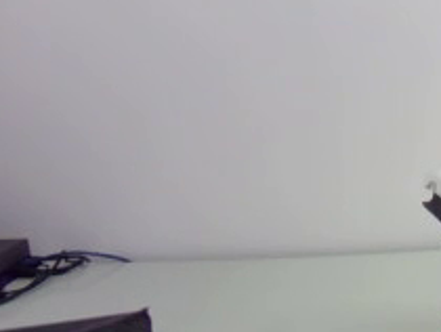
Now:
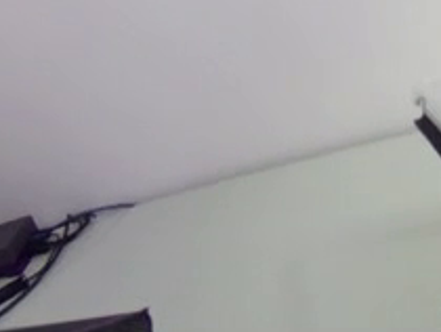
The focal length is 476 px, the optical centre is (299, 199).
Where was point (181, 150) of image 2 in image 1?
[190, 218]
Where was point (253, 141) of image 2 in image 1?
[260, 227]
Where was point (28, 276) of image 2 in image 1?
[7, 290]
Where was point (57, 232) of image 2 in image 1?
[48, 263]
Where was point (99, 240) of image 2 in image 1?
[89, 282]
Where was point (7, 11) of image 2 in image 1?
[66, 38]
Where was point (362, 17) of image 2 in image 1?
[389, 128]
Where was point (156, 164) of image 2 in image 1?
[162, 226]
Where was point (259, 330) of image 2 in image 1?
out of view
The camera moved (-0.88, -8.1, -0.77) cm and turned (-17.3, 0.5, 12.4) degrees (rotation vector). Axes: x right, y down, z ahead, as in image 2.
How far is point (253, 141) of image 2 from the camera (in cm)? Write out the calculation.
In image 1: (260, 227)
Lens distortion: small
With the camera's turn undone = (260, 227) rotated by (17.3, -0.5, -12.4) degrees = (246, 91)
Shift in y = 91 - 141 = -50 px
Pixels from centre = 91 - 199 = -108 px
Depth = (focal length * move down - pixels from centre * move ahead) / shift = (476 * (-8.1) - (-108) * (-0.77)) / (-50) = (-3855.6 - 83.16) / (-50) = -3938.76 / (-50) = 78.8 cm
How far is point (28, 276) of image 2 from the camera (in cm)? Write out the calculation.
In image 1: (7, 290)
Lens distortion: too large to triangulate
Depth ≈ 68.5 cm
